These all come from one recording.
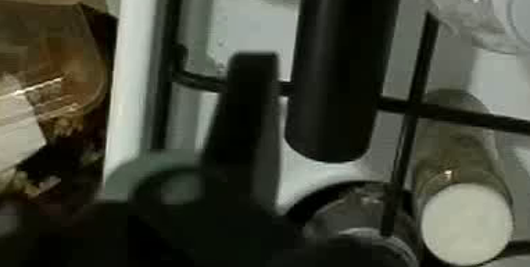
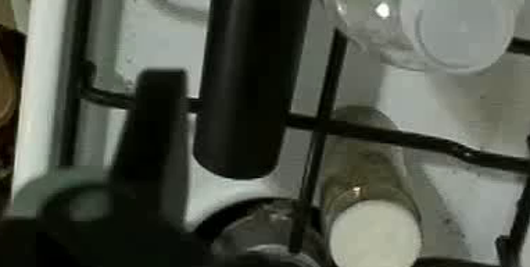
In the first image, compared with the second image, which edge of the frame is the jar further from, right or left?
left

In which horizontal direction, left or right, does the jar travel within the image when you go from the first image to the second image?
left

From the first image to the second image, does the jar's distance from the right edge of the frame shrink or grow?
grow

